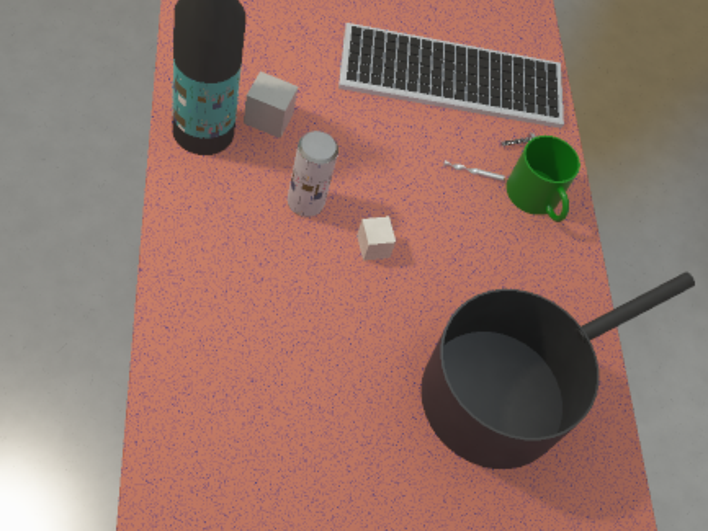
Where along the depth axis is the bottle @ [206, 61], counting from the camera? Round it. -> 1.2 m
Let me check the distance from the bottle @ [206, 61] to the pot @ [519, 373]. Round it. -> 0.6 m
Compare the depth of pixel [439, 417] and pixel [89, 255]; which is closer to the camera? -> pixel [439, 417]
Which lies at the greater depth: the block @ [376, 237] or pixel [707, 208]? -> pixel [707, 208]
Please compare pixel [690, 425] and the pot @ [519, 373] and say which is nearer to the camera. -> the pot @ [519, 373]
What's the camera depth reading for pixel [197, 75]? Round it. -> 1.2 m
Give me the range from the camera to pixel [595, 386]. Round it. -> 1.2 m
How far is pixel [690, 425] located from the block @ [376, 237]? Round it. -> 1.2 m
